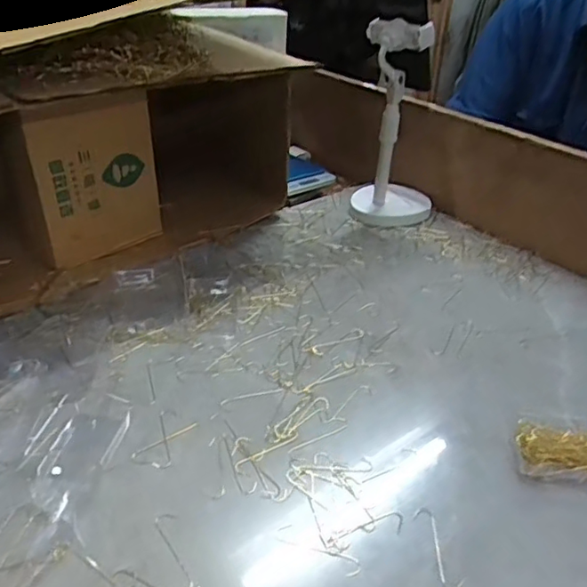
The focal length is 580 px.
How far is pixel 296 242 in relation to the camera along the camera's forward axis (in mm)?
810

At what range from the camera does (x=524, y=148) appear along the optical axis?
799 millimetres

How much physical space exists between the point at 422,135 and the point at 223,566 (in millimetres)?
720

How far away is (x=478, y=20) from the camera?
5.796 feet

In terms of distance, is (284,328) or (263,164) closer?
(284,328)

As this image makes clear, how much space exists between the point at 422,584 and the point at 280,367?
0.788ft

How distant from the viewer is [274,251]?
784mm

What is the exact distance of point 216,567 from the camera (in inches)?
15.44

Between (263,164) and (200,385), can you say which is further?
(263,164)

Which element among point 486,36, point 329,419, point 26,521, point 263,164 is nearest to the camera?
point 26,521

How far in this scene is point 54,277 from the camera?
0.67 m

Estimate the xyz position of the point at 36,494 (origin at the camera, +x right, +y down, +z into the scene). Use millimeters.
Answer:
(-192, 150, 434)

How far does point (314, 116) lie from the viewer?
110.0 cm

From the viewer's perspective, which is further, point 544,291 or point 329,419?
point 544,291

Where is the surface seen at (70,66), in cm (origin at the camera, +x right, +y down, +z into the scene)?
(-22.3, -22.7, 58.1)

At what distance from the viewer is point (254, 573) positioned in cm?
39.1

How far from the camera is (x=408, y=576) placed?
0.40 m

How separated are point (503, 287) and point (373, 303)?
0.19 meters

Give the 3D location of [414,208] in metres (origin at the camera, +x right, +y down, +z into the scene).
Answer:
(0.188, -0.132, 0.901)

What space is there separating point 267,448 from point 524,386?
266 mm

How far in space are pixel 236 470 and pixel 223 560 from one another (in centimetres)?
7.8

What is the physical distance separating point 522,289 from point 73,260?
562 mm

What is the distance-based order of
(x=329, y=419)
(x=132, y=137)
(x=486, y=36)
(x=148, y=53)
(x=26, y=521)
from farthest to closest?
(x=486, y=36) > (x=132, y=137) > (x=148, y=53) > (x=329, y=419) > (x=26, y=521)
